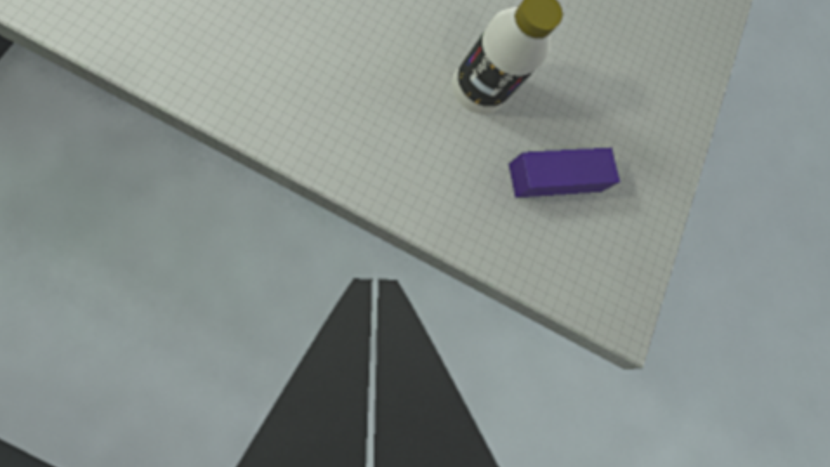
Along the direction of approach, how far does the block located at 563,172 lie ahead of the tips (centimetres)? Number only.
35.9
How far ahead along the tool axis is the bottle located at 507,52 from the TCP (centimetres)? Number only.
34.4
Give me the side offset to the block located at 563,172, measured from the fingertips. I need it in centimetres. Number only. Count left as positive.
-14.3
Horizontal alignment with the bottle located at 507,52 requires moving which way, left or right?
right
